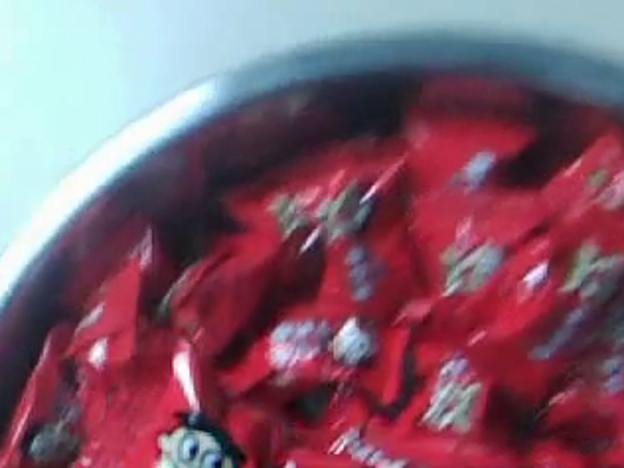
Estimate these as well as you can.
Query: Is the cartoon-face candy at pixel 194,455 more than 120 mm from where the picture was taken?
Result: yes
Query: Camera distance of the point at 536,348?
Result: about 210 mm
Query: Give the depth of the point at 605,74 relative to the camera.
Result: about 203 mm
